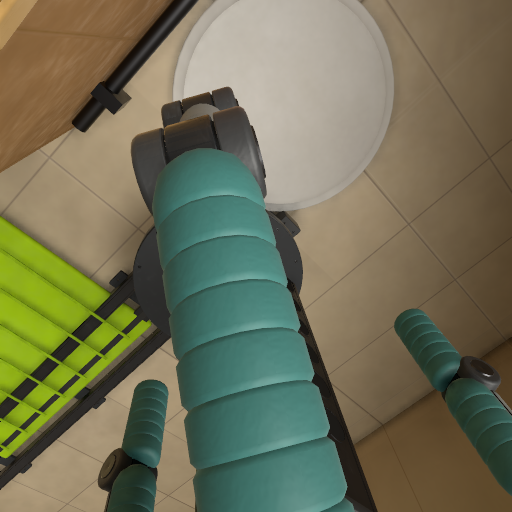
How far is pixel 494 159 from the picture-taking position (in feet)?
4.099

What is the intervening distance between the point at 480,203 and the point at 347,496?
1.104 metres

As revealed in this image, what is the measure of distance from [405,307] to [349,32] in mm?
916

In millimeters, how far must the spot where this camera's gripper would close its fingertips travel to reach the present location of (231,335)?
131

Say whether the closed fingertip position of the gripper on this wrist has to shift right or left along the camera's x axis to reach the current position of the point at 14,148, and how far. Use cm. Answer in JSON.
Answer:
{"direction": "left", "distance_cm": 37.3}

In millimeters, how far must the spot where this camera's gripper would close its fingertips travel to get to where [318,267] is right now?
1201

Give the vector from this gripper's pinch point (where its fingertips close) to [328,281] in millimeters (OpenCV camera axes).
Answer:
(242, 70, 1212)

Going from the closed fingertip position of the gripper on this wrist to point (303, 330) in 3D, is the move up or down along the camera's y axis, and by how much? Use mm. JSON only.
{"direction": "down", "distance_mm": 139}

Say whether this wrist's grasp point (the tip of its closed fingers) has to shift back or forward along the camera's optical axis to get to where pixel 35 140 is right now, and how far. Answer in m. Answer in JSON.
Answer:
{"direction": "forward", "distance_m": 0.557}

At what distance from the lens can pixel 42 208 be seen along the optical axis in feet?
3.852

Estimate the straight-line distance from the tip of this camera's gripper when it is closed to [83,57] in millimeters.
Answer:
538

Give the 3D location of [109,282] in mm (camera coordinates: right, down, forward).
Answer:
(-460, 83, 1291)

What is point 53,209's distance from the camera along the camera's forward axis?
1.179m

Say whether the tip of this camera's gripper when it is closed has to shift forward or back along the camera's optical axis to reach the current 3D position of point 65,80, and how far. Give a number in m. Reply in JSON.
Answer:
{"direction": "forward", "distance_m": 0.400}

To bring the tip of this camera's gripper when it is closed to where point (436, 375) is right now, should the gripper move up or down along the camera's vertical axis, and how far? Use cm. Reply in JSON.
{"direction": "down", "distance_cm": 3.0}

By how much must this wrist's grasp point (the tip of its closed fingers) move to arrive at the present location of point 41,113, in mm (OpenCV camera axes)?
(-318, -226, 431)

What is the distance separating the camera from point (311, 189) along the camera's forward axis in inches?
47.68

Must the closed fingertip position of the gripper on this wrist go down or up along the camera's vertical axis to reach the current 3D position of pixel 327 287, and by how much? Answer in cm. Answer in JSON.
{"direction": "down", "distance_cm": 9.1}

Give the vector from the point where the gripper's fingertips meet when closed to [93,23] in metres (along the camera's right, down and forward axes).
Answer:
(-0.191, -0.285, 0.302)

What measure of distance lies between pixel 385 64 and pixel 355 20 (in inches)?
5.34
